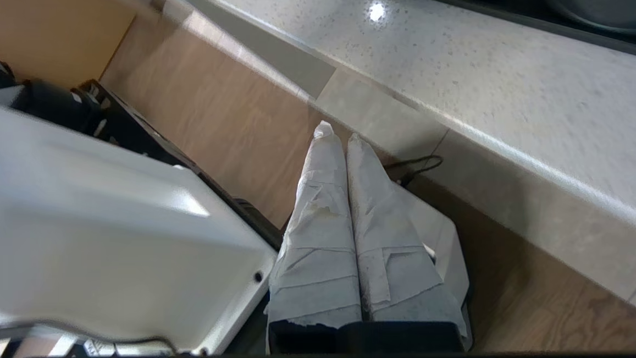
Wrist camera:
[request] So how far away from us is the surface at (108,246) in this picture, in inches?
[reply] Roughly 8.8 in.
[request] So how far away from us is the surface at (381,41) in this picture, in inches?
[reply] Roughly 13.4 in.
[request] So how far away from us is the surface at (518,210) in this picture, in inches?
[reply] Roughly 40.7 in.
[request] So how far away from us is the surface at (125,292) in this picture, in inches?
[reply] Roughly 9.7 in.
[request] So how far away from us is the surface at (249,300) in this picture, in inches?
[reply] Roughly 13.5 in.
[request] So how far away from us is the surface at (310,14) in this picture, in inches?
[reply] Roughly 15.2 in.
